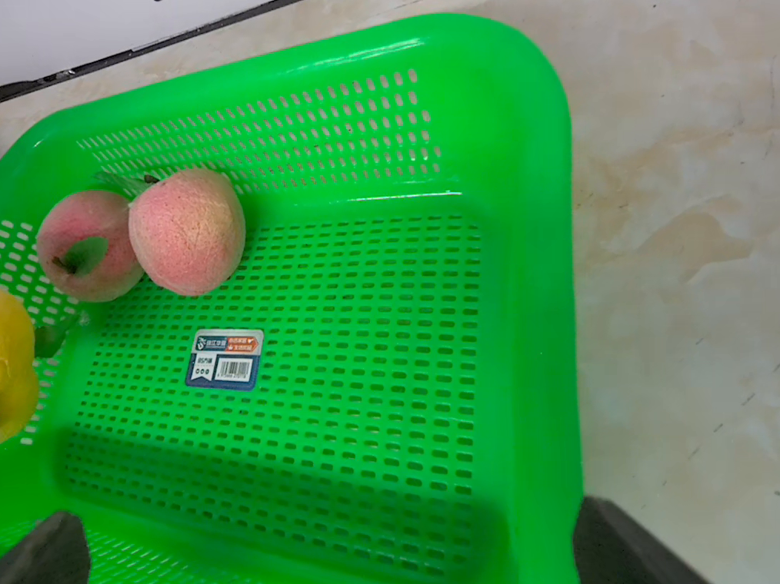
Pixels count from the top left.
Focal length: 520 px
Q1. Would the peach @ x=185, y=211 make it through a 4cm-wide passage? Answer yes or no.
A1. no

